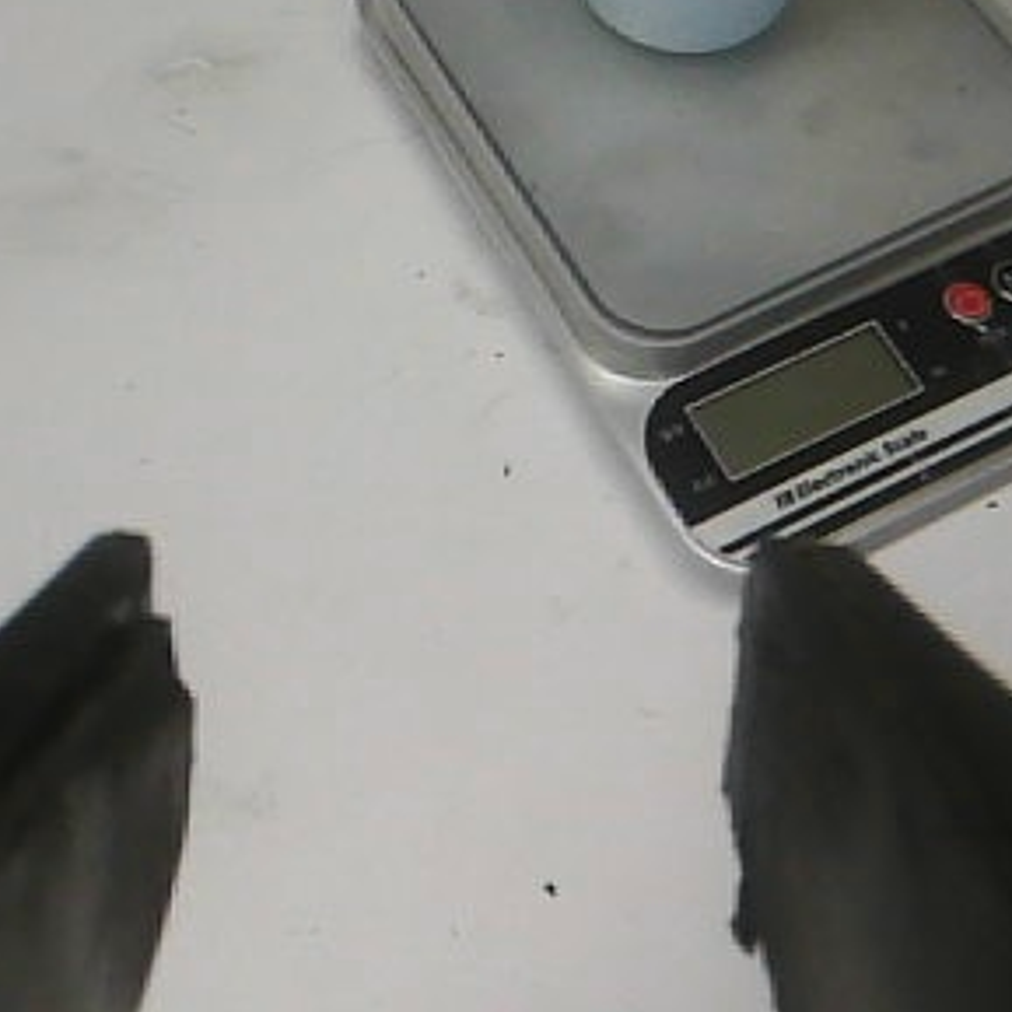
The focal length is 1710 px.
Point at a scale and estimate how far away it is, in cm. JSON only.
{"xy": [838, 271], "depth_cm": 40.7}
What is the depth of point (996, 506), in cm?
41.3
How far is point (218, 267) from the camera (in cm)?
44.1
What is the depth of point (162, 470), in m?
0.411
